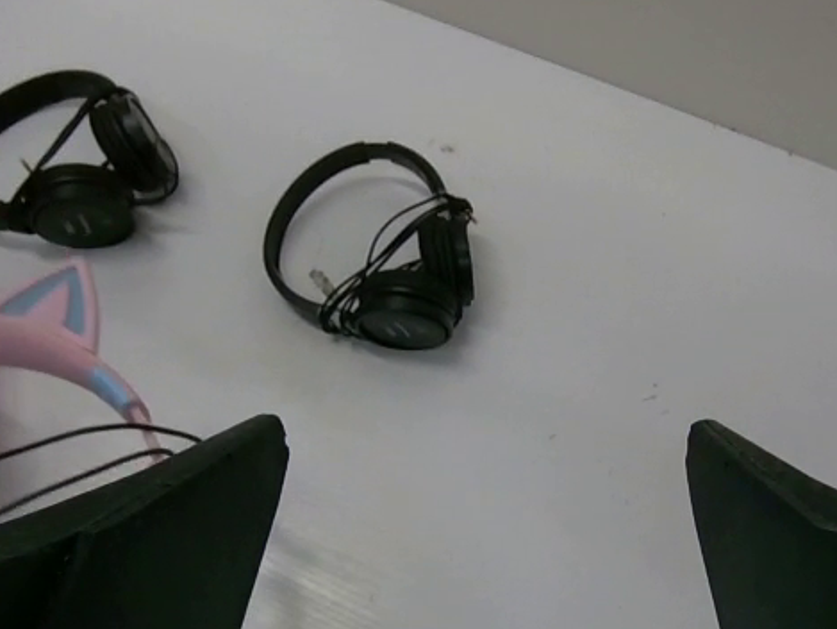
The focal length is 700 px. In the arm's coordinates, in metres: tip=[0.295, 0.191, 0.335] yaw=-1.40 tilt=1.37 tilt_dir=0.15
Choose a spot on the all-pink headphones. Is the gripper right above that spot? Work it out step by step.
All-pink headphones: at (40, 329)
Where the gripper would land: (453, 621)
Offset right in the image ≈ -0.183 m
Offset up in the image ≈ 0.089 m
Image right, in the arm's axes = (cos(yaw), sin(yaw)) = (cos(-1.40), sin(-1.40)) = (0.170, -0.985)
Image up, in the arm's axes = (-sin(yaw), cos(yaw)) = (0.985, 0.170)
Move = offset right × image right + offset up × image up = -0.183 × (0.170, -0.985) + 0.089 × (0.985, 0.170) = (0.057, 0.195) m
Goal = tip + move = (0.295, 0.191) + (0.057, 0.195) = (0.352, 0.386) m
Length of the move = √(0.057² + 0.195²) = 0.203 m
Lined up (within 0.02 m)? 0.203 ≥ 0.02, so no
